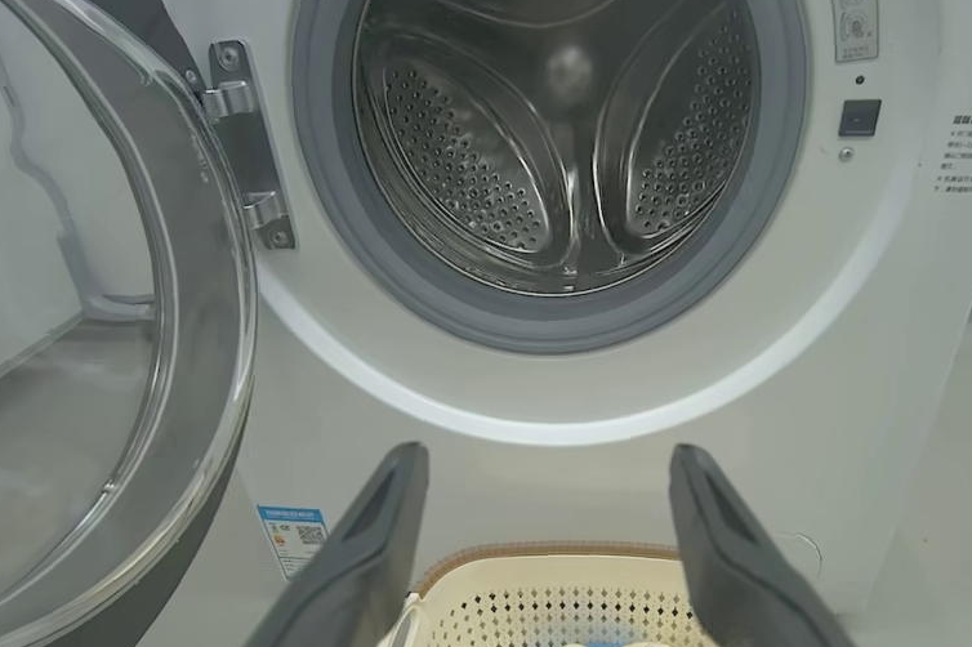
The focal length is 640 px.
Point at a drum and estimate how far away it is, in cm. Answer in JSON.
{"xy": [560, 115], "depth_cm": 70.2}
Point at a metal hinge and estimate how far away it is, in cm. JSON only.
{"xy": [245, 141], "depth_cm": 42.9}
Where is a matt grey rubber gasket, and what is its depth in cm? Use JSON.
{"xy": [324, 141], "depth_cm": 43.0}
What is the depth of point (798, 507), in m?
0.536
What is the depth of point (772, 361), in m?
0.470
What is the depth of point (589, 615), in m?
0.566
